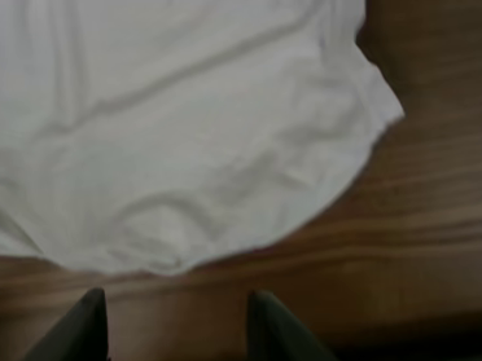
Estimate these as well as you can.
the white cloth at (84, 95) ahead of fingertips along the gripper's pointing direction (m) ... 0.24
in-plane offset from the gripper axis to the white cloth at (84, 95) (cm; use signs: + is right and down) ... [-8, 2]
